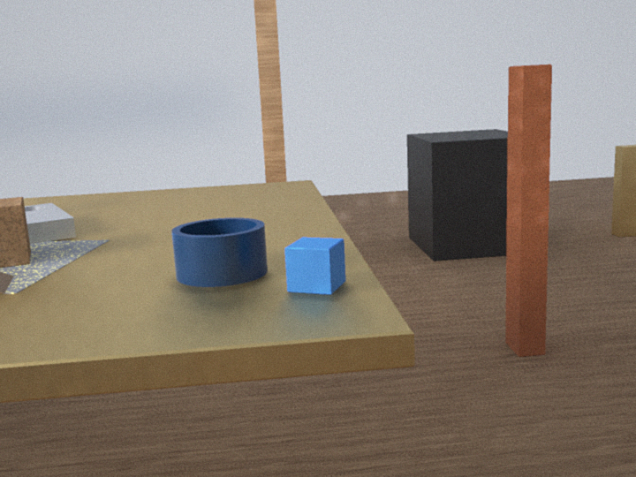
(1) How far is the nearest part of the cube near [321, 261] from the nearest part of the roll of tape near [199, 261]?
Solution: approx. 1.8 inches
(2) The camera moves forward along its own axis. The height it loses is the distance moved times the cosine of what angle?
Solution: approx. 77°
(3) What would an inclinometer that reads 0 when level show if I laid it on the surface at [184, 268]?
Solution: approx. 90°
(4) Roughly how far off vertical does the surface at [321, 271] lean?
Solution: approx. 0°
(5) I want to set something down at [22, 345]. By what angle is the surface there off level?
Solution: approx. 0°
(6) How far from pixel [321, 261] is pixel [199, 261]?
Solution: approx. 4.8 inches
